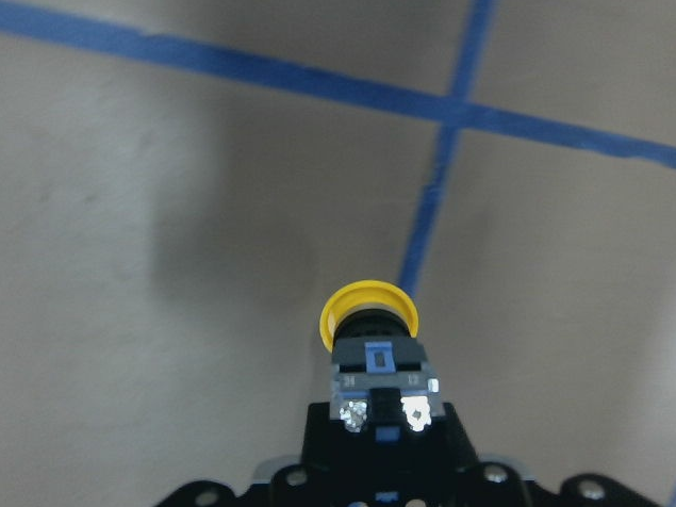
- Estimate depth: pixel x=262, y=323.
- About 21.6 cm
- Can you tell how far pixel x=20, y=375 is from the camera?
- About 20.1 cm
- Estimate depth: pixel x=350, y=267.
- About 21.8 cm
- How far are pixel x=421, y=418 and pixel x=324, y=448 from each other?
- About 2.5 cm
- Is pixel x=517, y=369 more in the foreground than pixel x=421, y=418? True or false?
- False
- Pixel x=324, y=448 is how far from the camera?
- About 12.2 cm
